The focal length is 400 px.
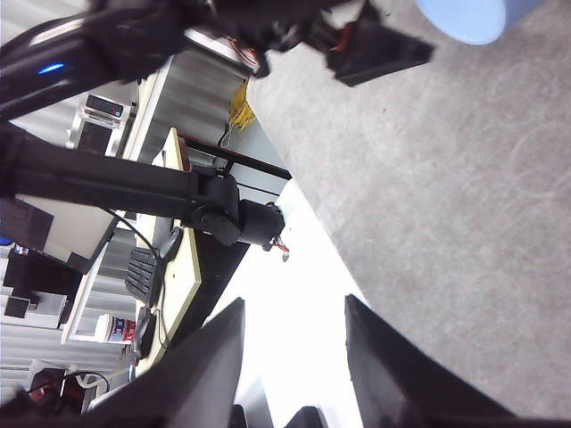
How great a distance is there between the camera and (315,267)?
1.595 ft

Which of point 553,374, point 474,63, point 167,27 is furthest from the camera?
point 474,63

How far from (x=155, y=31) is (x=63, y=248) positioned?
112.9 cm

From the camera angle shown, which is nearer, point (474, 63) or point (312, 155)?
point (474, 63)

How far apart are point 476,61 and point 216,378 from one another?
36.5 centimetres

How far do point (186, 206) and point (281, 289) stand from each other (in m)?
0.166

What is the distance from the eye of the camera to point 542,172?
0.935 feet

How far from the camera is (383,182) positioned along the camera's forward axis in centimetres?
42.2

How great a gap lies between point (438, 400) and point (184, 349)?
0.176 feet

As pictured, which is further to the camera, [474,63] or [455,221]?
[474,63]

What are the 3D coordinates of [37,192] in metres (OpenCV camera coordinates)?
(-0.281, -0.023, 0.446)

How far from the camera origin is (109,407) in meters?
0.070

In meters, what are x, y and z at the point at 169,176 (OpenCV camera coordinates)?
(-0.151, -0.044, 0.492)

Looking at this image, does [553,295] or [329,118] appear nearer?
[553,295]

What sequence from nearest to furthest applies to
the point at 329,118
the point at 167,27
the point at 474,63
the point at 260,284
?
the point at 167,27 → the point at 474,63 → the point at 329,118 → the point at 260,284

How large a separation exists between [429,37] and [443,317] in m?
0.282

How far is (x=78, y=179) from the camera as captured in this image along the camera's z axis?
17.54 inches

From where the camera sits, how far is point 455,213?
33.8 cm

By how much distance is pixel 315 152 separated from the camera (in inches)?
21.80

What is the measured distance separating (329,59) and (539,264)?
22.8 cm

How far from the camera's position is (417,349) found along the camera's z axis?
9.1 centimetres

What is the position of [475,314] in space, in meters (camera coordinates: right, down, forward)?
(0.135, 0.075, 0.301)

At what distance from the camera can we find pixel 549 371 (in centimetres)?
25.0
